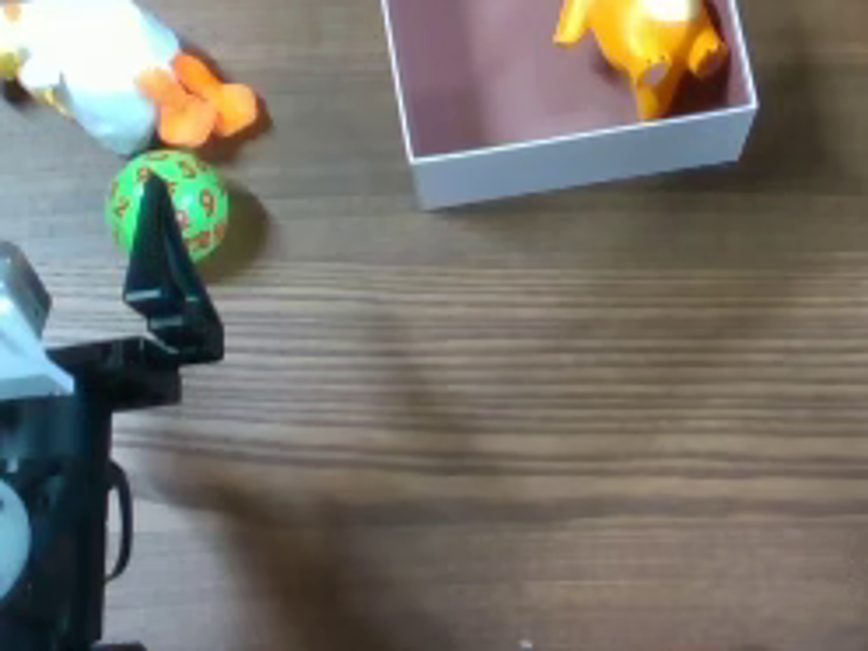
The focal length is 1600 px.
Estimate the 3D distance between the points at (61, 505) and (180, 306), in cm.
9.6
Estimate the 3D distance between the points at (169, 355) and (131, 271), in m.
0.057
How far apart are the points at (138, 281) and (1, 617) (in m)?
0.155
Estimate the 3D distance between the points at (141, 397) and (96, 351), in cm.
4.5
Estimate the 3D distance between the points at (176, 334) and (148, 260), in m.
0.036
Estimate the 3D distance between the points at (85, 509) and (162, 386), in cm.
6.5
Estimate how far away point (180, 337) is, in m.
0.714
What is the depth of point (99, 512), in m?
0.685
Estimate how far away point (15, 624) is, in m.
0.604
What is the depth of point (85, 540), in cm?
67.2
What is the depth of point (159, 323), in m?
0.702
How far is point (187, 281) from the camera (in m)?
0.738
